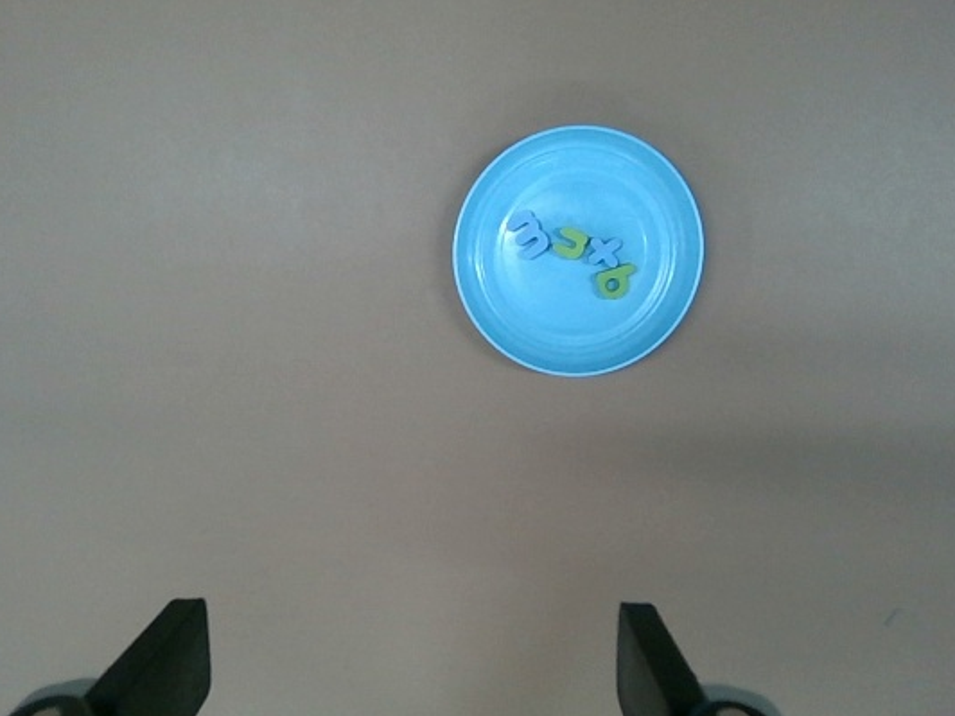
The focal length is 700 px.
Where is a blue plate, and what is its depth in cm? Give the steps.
Location: (580, 227)
Endpoints: (489, 340), (666, 162)
Size in the image = sqrt((666 - 489)^2 + (340 - 162)^2) = 251 px
Real size ≈ 19.8 cm
Distance = focal length * real size / size in the image = 700 * 19.8 / 251 = 55.2 cm
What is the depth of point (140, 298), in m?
0.628
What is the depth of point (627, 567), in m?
0.629
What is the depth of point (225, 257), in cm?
61.3
